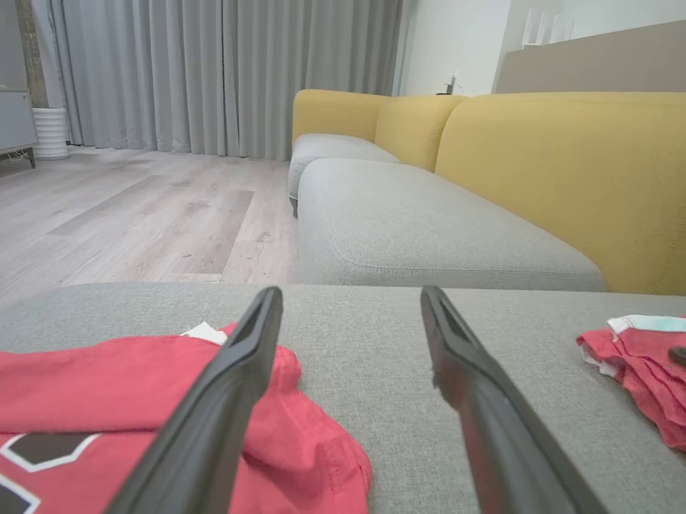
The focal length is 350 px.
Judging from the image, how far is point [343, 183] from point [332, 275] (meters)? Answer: 0.470 meters
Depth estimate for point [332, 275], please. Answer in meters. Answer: 0.598 meters
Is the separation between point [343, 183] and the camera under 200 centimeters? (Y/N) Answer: Y
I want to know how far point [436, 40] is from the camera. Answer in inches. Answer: 94.8 inches
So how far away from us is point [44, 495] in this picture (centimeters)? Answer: 12.2 centimeters
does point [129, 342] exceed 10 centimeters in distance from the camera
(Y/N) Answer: Y
